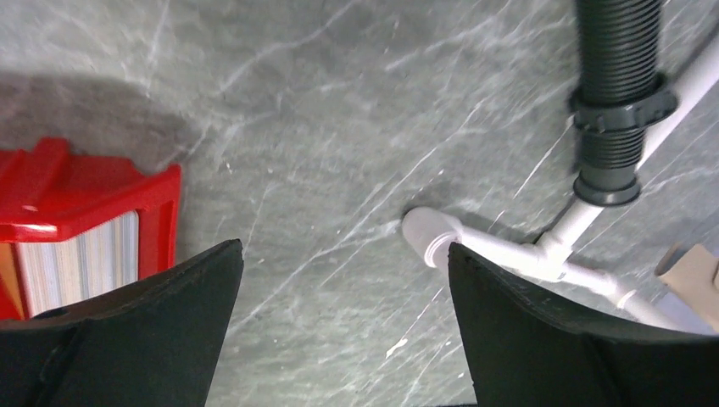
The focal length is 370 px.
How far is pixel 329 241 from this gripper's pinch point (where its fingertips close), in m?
0.143

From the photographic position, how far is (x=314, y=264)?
0.299 meters

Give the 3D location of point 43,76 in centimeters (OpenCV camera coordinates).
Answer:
(-14.6, -6.0, 16.8)

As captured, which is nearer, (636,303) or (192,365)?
(192,365)

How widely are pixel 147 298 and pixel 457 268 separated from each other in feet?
0.321

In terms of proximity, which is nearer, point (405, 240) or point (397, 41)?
point (397, 41)

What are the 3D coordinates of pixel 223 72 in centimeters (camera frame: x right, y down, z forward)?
(-7.3, -7.2, 19.6)

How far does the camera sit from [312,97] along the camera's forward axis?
0.223 m

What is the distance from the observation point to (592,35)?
0.827ft

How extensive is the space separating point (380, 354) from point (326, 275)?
158 mm

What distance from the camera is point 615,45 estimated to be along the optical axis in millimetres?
244

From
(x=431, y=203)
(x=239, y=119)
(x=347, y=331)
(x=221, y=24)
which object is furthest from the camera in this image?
(x=347, y=331)

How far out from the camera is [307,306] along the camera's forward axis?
323mm

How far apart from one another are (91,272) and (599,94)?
0.345 metres

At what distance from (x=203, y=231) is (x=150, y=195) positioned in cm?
7.8

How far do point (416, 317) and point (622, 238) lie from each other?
0.322 meters

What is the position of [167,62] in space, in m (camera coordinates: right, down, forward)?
(-0.097, -0.073, 0.184)

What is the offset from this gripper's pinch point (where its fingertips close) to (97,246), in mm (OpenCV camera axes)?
(-114, 1, 18)

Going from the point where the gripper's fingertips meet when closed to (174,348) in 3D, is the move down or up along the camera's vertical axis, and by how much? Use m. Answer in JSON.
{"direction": "down", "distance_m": 0.020}

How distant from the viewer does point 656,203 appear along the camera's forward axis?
18.77 inches

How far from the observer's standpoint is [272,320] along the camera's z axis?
31.6 centimetres

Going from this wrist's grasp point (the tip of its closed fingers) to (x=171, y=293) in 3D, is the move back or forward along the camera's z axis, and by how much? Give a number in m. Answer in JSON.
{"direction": "back", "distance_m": 0.056}

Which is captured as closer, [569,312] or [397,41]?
[569,312]

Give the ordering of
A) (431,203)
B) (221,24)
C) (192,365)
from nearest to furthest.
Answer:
(192,365)
(221,24)
(431,203)

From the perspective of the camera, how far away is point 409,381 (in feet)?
1.567

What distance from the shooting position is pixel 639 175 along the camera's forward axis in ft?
1.384

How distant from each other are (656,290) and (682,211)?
224 millimetres
